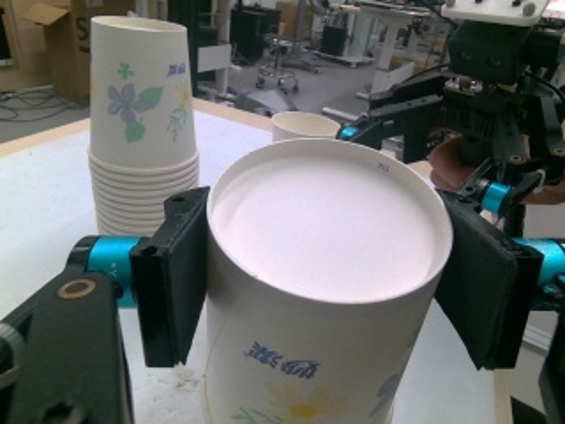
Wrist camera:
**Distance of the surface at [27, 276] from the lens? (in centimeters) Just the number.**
27.5

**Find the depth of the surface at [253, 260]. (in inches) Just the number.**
2.9

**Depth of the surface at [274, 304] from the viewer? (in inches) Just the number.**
2.7

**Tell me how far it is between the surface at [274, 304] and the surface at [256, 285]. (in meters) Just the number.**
0.005

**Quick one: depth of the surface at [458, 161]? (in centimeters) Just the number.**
26.4

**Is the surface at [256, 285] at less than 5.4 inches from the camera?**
Yes

